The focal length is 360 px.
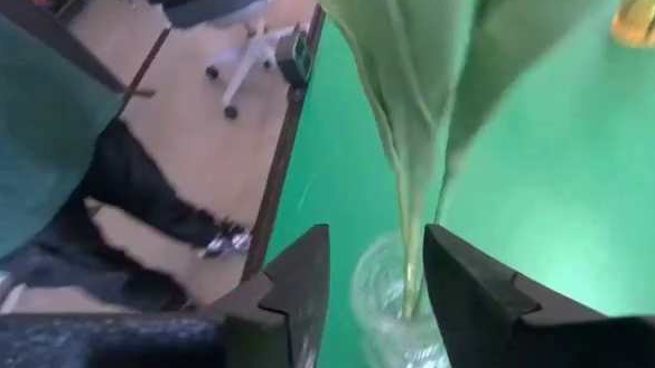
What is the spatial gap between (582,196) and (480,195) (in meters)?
0.081

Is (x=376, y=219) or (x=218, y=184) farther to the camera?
(x=218, y=184)

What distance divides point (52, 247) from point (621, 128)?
821mm

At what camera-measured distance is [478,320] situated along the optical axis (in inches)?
2.70

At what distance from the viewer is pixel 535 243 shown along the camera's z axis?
28.3 cm

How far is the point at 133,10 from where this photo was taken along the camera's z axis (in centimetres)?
296.1

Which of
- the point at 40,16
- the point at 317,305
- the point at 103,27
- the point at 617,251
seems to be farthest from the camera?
the point at 103,27

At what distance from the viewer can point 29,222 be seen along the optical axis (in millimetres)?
565

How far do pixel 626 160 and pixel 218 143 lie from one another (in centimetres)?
167.2

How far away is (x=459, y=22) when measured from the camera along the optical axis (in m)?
0.102

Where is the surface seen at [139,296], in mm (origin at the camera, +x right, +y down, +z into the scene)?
(-440, 265, 864)

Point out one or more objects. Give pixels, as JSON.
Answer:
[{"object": "green stems", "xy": [412, 228]}]

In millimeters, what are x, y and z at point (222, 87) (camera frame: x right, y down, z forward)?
(-580, -533, 2022)

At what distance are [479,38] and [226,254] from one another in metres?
1.368

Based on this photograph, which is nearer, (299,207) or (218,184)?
(299,207)

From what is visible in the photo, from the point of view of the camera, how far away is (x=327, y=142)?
1.332 feet

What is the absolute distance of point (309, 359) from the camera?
0.078 meters

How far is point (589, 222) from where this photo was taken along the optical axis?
0.280m
